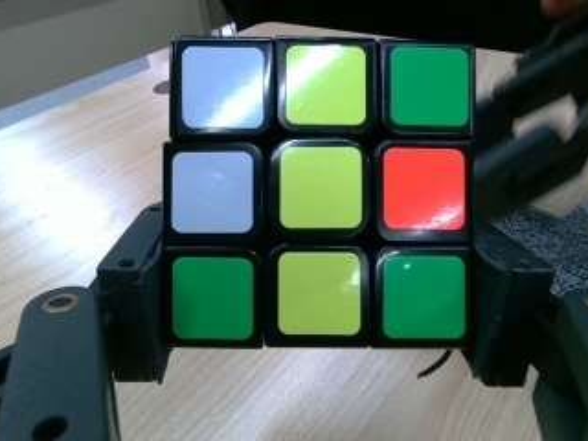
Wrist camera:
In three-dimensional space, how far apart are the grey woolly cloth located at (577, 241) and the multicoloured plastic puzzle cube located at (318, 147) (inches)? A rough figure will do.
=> 8 inches.
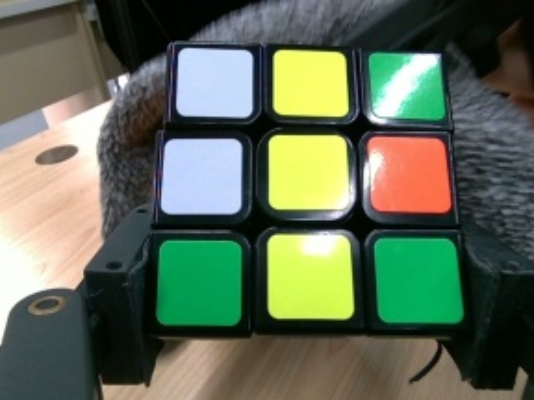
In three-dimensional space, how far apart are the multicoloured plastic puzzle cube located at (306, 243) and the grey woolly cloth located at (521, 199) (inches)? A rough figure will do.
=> 3 inches.
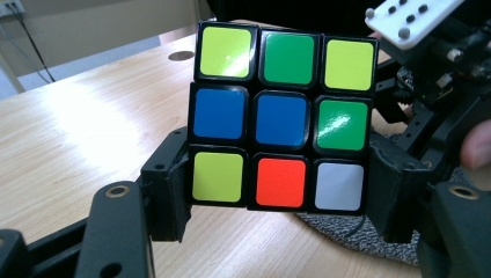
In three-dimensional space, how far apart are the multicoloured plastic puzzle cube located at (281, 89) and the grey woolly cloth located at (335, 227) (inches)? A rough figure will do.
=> 5 inches.
